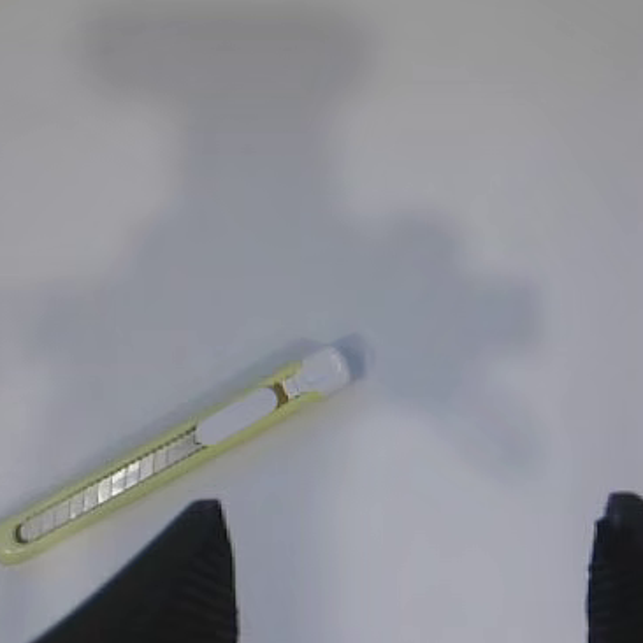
- Should the TCP slide left or right to align with the yellow-green utility knife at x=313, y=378? Reply in plain English.
- The answer is left.
- Given the gripper's current pointing direction, how far ahead of the fingertips is the yellow-green utility knife? No need to be exact. Reply in plain English.
- 15 centimetres more.
